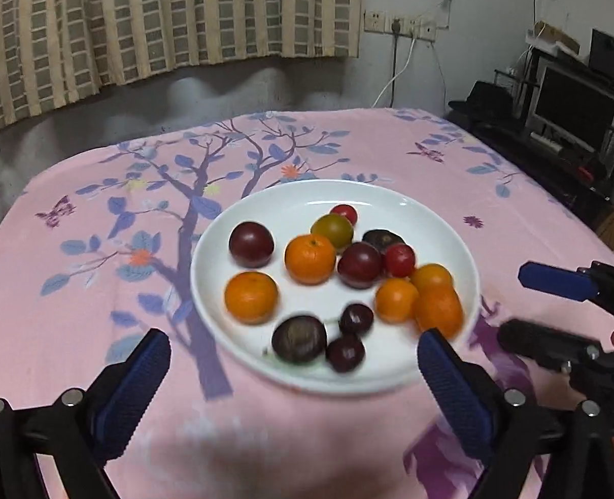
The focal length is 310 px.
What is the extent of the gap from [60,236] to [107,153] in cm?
23.6

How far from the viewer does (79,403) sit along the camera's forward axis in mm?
59

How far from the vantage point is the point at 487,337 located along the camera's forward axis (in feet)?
0.78

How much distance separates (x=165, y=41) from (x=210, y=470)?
2.950ft

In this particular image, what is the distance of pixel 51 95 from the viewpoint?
1.796 ft

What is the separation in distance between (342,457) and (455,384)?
5.15 inches

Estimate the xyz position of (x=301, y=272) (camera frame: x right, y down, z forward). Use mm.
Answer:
(-4, 19, 264)

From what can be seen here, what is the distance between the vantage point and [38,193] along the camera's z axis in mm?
372

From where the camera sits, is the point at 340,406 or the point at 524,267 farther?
the point at 340,406

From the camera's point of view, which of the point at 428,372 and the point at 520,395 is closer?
the point at 520,395

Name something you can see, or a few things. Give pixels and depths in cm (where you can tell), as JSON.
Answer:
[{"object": "white plate", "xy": [438, 228], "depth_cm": 31.0}, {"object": "monitor", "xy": [577, 111]}, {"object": "pink cloth", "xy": [69, 299], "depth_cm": 24.3}]

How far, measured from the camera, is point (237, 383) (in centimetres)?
20.6

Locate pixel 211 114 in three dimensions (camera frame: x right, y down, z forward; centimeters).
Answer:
(-30.9, -44.2, 92.4)

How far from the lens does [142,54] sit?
1.993 ft

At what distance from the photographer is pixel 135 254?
0.30 m

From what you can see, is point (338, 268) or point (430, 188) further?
point (430, 188)

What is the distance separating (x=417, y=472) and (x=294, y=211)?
0.927ft

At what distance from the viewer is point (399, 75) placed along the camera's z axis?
3.411ft
